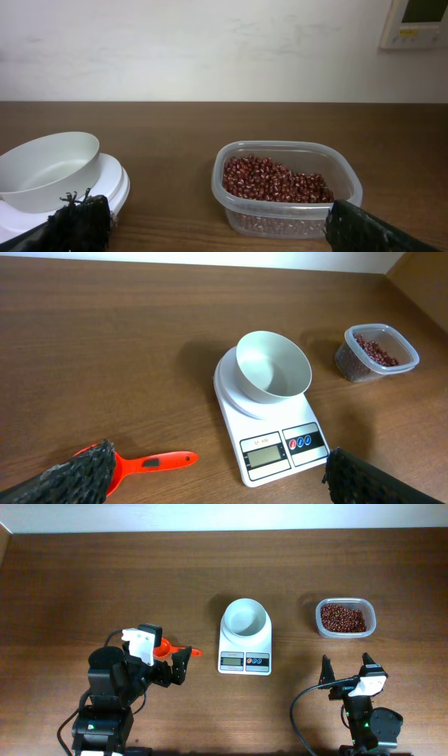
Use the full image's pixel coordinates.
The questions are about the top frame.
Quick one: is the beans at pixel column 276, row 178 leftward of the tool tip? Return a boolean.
False
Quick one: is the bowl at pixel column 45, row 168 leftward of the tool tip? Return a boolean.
True
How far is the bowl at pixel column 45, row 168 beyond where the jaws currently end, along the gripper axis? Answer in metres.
0.193 m.
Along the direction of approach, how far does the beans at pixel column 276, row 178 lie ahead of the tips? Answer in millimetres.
156 mm.
